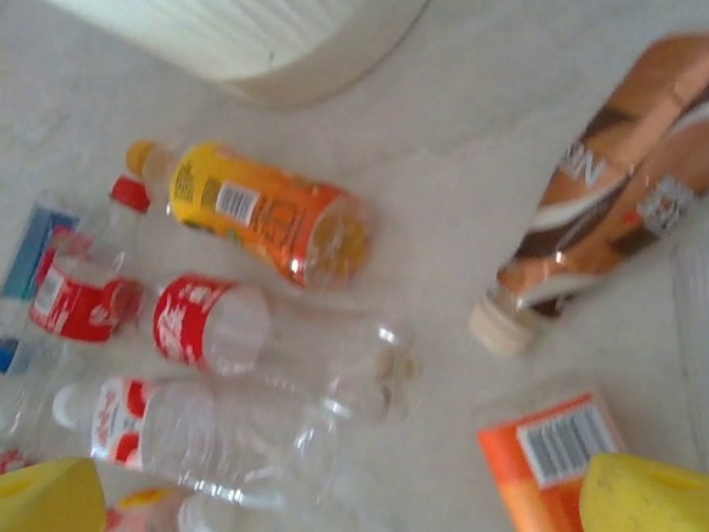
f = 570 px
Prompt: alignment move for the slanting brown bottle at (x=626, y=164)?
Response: 0.120 meters to the right and 0.009 meters up, roughly.

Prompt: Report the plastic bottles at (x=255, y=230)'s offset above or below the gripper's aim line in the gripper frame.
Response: The up/down offset of the plastic bottles at (x=255, y=230) from the tool axis, in the tool frame, is 0.052 meters down.

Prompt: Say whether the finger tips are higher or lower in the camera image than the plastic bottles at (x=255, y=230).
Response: In the camera image, the finger tips appear lower than the plastic bottles at (x=255, y=230).

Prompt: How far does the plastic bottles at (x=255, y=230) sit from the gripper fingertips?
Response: 0.249 meters.

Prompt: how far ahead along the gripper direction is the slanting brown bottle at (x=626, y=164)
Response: Approx. 0.162 meters.

